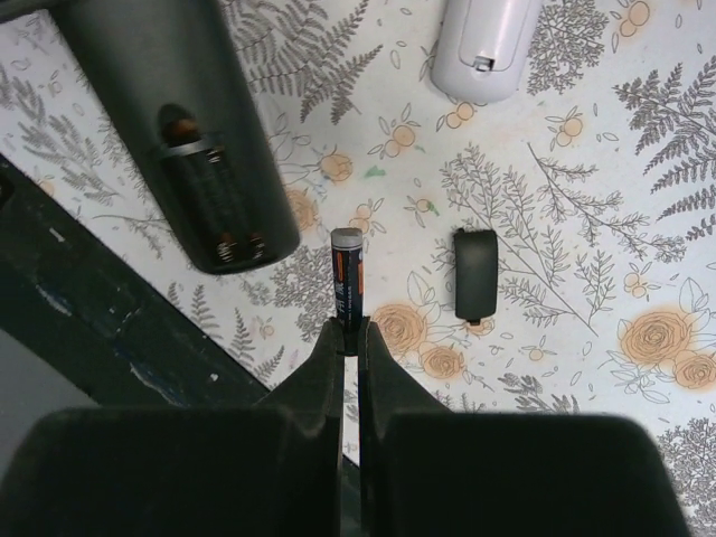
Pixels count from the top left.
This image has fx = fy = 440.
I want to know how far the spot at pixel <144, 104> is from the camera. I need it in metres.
about 0.13 metres
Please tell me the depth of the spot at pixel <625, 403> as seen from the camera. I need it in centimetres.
about 31 centimetres
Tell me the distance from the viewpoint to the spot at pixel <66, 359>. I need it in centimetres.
about 34 centimetres
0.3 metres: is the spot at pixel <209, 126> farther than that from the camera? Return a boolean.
false
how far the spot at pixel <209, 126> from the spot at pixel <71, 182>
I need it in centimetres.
about 20 centimetres
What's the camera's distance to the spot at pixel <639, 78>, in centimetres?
about 23 centimetres
